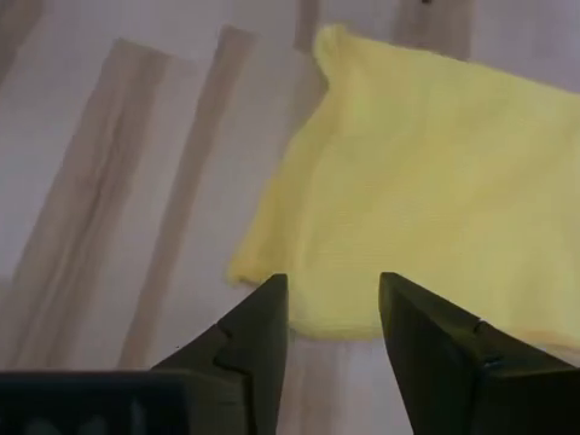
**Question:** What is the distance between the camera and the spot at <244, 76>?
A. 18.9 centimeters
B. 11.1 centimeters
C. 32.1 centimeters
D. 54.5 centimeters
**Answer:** A

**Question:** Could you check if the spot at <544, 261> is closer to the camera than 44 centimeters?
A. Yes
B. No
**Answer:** A

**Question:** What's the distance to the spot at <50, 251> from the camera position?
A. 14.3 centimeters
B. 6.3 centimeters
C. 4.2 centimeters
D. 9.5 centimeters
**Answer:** A

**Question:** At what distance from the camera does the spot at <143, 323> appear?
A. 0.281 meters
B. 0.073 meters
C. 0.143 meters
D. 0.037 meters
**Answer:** C

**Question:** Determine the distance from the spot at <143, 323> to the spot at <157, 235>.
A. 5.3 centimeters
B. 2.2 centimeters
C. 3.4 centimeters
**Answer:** C

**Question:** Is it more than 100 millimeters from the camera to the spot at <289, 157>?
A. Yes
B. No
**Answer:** A

